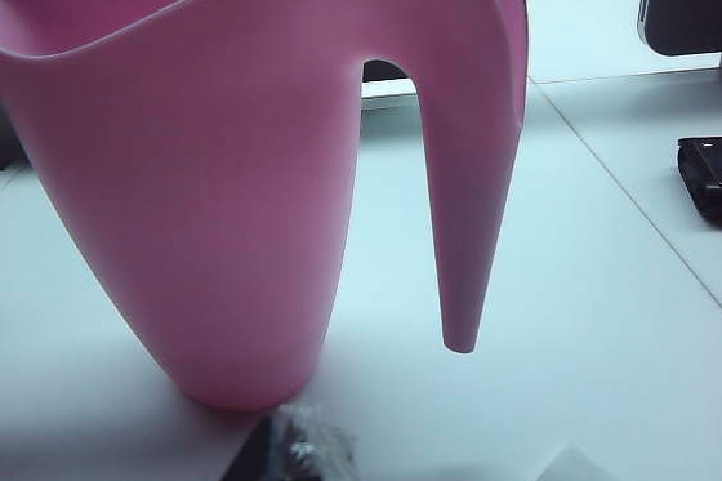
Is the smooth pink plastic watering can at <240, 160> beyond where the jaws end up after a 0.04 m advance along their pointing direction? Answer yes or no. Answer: yes
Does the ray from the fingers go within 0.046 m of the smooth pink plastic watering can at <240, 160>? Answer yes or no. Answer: yes
